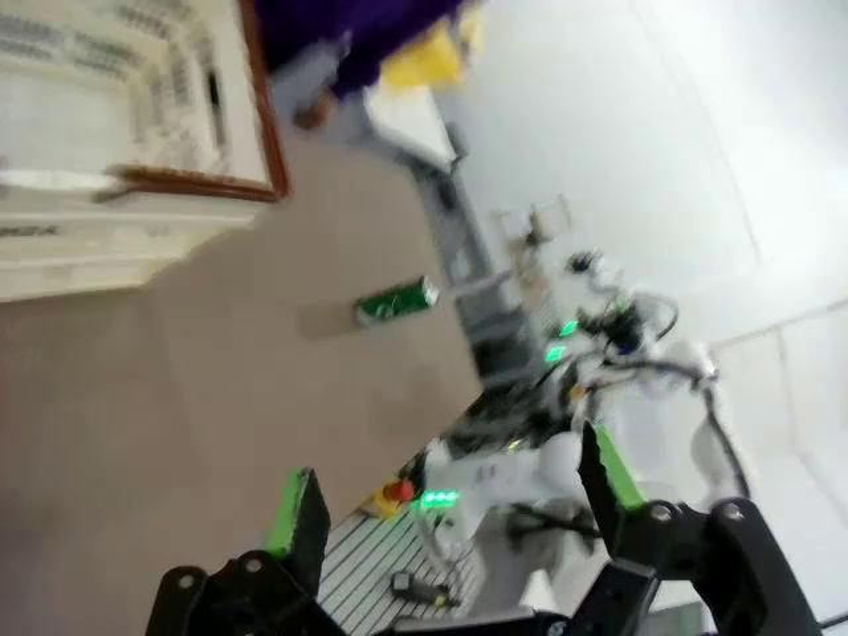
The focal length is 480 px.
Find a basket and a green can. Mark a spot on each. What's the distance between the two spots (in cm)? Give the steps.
Basket: at (139, 145), depth ≈ 40.6 cm
Green can: at (407, 298), depth ≈ 72.7 cm
Difference in the image plane ≈ 30.1 cm
Depth difference = 72.7 - 40.6 = 32.1 cm
Distance = sqrt(difference in the image plane^2 + depth difference^2) = sqrt(30.1^2 + 32.1^2) = 44.0 cm
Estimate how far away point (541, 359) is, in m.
2.690
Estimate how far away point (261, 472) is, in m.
0.502
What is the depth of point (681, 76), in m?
3.243
